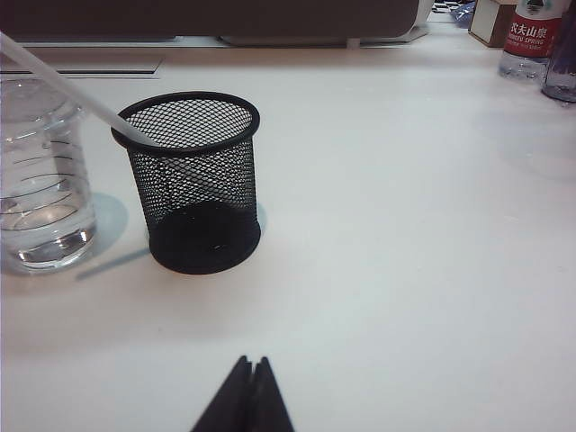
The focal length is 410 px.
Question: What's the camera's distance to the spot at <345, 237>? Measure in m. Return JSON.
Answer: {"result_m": 0.320}

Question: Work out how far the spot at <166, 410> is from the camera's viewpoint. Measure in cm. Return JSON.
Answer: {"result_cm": 21.0}

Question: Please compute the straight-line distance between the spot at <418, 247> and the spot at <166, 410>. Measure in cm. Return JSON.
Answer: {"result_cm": 20.5}

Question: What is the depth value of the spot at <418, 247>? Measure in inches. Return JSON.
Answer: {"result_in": 12.3}

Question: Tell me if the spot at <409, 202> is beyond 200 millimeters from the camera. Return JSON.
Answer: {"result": true}

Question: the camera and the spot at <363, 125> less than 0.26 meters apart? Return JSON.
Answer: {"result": false}

